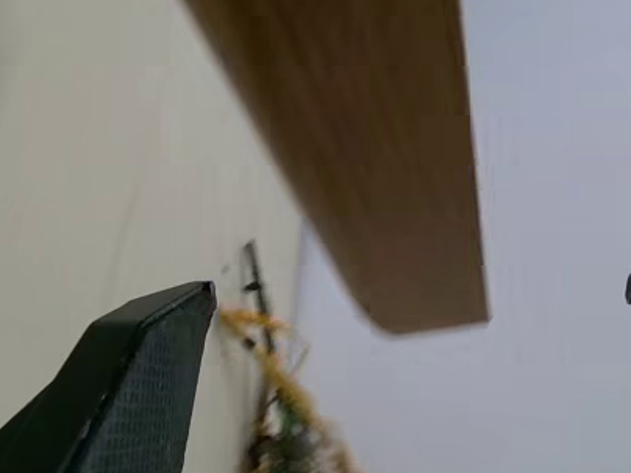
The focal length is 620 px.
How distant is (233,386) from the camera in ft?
1.60

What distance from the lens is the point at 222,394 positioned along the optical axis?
463 mm

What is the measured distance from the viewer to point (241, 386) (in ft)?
1.66

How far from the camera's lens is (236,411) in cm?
48.7

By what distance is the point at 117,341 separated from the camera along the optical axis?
0.07 meters

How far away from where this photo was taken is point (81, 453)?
2.45 inches

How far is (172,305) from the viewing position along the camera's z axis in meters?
0.09

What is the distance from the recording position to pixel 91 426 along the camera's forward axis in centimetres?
6.5
